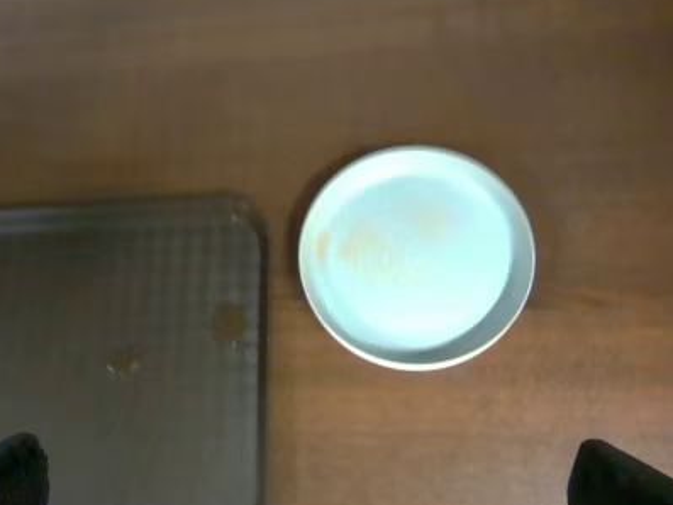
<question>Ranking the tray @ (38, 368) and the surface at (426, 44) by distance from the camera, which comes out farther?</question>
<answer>The surface at (426, 44)</answer>
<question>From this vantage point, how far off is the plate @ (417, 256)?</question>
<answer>18.8 inches</answer>
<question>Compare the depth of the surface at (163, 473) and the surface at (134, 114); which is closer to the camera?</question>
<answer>The surface at (163, 473)</answer>
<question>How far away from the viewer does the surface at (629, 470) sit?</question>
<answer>3.2 inches</answer>
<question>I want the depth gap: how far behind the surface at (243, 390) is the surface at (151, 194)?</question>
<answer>2.8 inches</answer>
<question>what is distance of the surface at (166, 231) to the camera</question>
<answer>19.8 inches</answer>
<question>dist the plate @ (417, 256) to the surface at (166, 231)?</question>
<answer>9.0 inches</answer>
